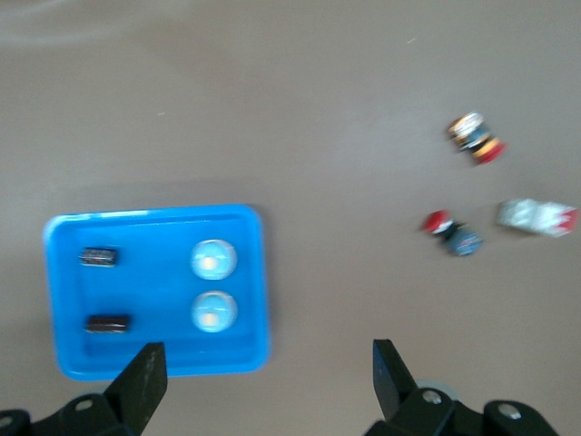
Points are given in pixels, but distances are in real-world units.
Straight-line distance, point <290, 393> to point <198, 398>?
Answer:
15.6 centimetres
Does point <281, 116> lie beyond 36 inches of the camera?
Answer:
no
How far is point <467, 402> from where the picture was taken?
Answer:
58.2 centimetres
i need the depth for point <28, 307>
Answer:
57.8 centimetres
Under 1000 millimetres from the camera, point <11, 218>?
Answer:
yes
